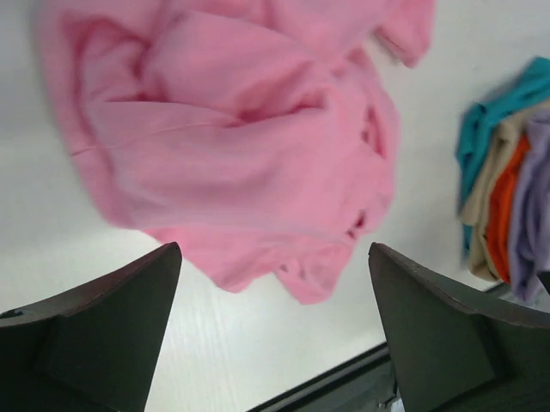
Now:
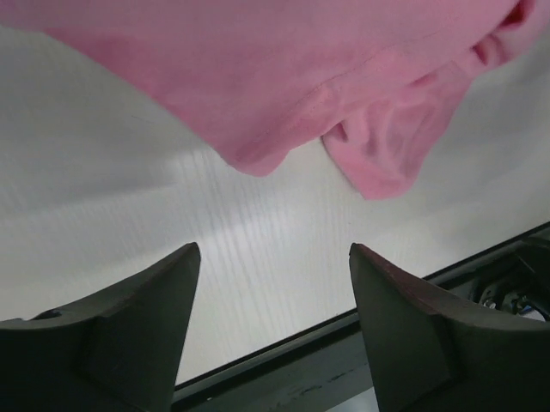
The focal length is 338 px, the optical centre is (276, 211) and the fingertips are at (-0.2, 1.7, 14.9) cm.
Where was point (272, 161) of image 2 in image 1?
[243, 284]
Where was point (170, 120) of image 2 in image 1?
[188, 265]
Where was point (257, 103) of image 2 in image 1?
[236, 254]
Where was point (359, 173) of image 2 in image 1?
[297, 288]
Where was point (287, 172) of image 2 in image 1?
[252, 291]
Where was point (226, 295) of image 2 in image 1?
[207, 374]
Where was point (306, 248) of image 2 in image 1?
[263, 337]
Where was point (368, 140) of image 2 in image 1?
[300, 271]
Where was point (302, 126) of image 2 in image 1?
[262, 266]
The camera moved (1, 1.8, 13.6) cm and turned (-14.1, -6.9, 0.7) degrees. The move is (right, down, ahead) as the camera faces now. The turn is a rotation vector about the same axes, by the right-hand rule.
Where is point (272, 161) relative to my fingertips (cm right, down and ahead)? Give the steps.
In image 1: (243, 284)
Lens distortion: small
With the camera's turn undone = (243, 284) rotated by (14.1, 6.9, -0.7) degrees = (285, 200)
Shift in y = 200 - 161 = 39 px
Pixels from centre = 200 - 211 = -11 px
Depth = (focal length · move down - pixels from centre · move ahead) / shift = (338 · 1.8 - (-11) · 13.6) / 39 = (608.4 - (-149.6)) / 39 = 758 / 39 = 19.4 cm
Right of the camera = (x - centre x) · depth / focal length = (272 - 276) · 19.4 / 338 = -0.2 cm
Down from the camera = (y - centre y) · depth / focal length = (161 - 211) · 19.4 / 338 = -2.9 cm
Offset = (right, down, depth) - fingertips = (-0.2, -2.9, 19.4) - (-0.2, 1.7, 14.9) = (0.0, -4.6, 4.5) cm
Between the fingers? no
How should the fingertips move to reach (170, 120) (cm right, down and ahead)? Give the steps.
In image 1: (188, 265)
Lens distortion: small
With the camera's turn undone = (188, 265) rotated by (14.1, 6.9, -0.7) degrees = (231, 182)
Shift in y = 182 - 120 = 62 px
Pixels from centre = 182 - 211 = -29 px
Depth = (focal length · move down - pixels from centre · move ahead) / shift = (338 · 1.8 - (-29) · 13.6) / 62 = (608.4 - (-394.4)) / 62 = 1002.8 / 62 = 16.2 cm
Right of the camera = (x - centre x) · depth / focal length = (170 - 276) · 16.2 / 338 = -5.1 cm
Down from the camera = (y - centre y) · depth / focal length = (120 - 211) · 16.2 / 338 = -4.4 cm
Offset = (right, down, depth) - fingertips = (-5.1, -4.4, 16.2) - (-0.2, 1.7, 14.9) = (-4.9, -6.1, 1.3) cm
Between the fingers? no
